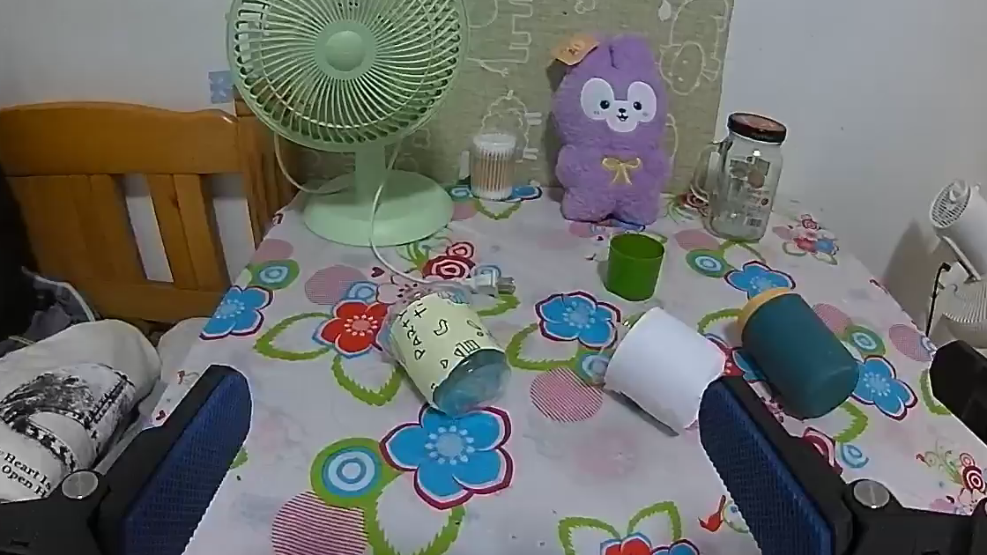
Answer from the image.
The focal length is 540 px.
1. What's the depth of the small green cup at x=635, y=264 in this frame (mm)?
471mm.
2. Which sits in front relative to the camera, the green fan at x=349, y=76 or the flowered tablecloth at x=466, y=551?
The flowered tablecloth.
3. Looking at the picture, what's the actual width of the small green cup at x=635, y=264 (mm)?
51mm.
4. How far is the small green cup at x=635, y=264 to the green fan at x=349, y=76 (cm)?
30.1cm.
